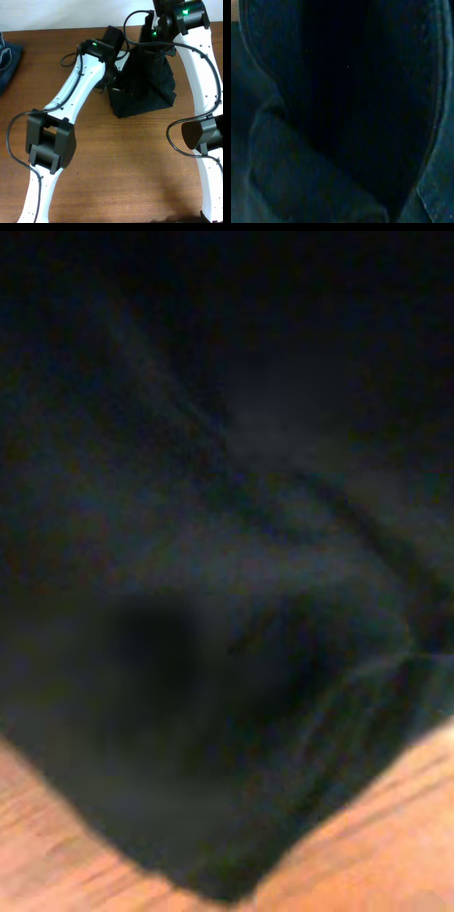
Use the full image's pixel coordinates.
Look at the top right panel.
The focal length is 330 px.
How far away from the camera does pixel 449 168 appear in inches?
10.68

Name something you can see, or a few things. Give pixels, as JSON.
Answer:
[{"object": "trousers", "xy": [381, 132]}]

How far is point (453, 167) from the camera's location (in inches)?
10.69

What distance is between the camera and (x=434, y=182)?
0.270m

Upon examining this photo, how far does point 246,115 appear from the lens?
11.32 inches

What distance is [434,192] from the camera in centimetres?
27.0
